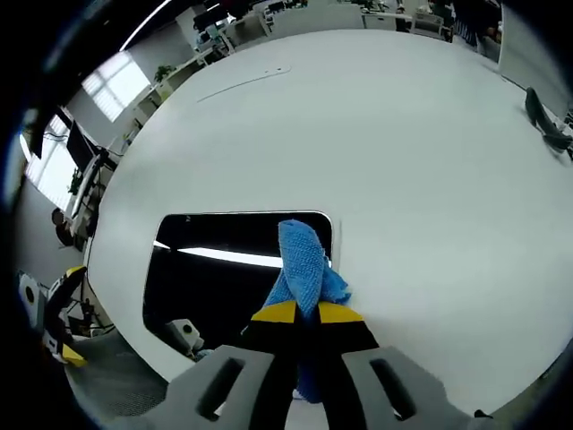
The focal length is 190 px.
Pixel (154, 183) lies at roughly 281 millimeters from the camera.
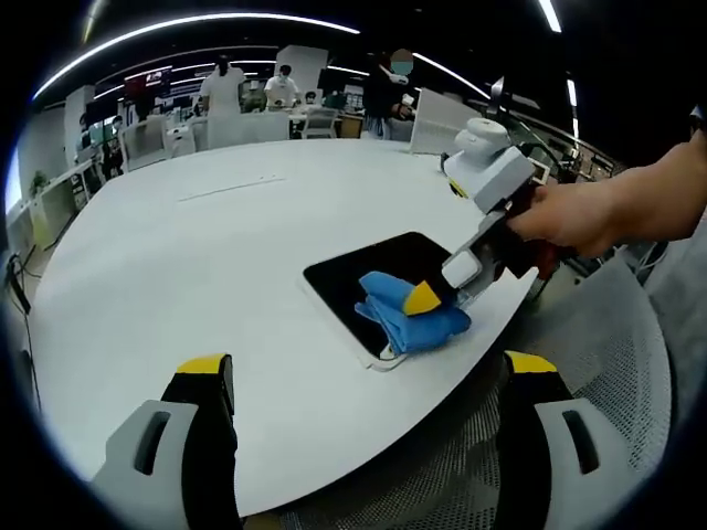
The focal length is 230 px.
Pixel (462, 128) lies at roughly 1286 millimeters from the camera.
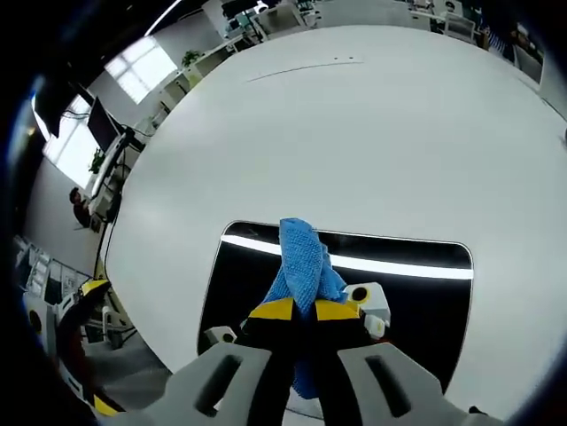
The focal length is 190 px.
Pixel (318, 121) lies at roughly 220 millimeters from the camera.
